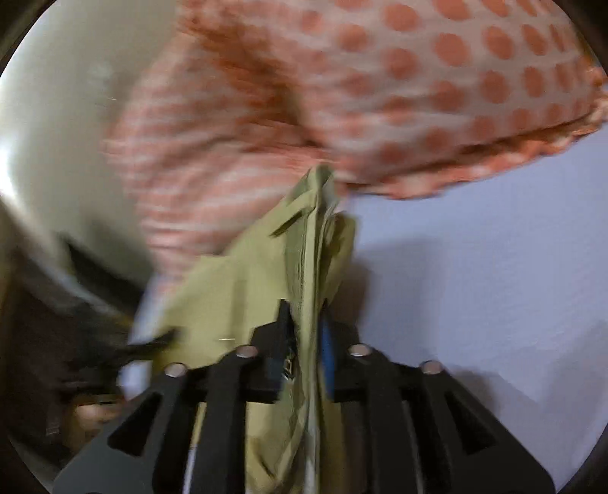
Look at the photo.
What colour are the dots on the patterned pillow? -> Orange-pink
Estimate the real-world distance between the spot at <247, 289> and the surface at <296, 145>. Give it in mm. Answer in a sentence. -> I'd say 263 mm.
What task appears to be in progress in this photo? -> Handling a piece of fabric
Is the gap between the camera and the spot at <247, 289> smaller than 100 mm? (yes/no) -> no
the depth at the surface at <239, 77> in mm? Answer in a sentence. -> That's 285 mm.
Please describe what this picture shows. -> A black two-fingered gripper holds up a piece of olive-khaki fabric above a pale lavender surface, with a dotted, ruffle-edged pillow in the background.
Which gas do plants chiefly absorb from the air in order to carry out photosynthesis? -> Plants chiefly absorb carbon dioxide.
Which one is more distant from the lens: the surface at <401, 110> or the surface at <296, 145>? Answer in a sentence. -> The surface at <296, 145> lies farther out.
